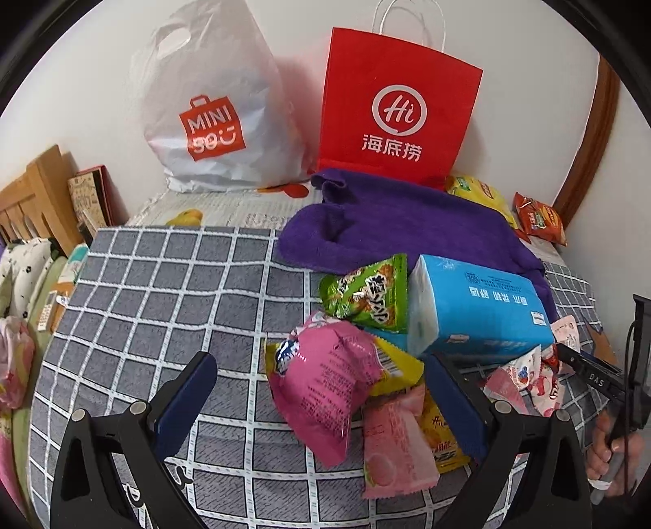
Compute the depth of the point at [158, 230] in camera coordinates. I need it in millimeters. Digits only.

251

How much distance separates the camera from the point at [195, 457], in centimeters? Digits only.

12.4

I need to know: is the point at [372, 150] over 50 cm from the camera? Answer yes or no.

no

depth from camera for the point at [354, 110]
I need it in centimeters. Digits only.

29.7

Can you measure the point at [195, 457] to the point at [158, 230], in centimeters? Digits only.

24.7

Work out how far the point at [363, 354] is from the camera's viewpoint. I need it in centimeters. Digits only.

15.2

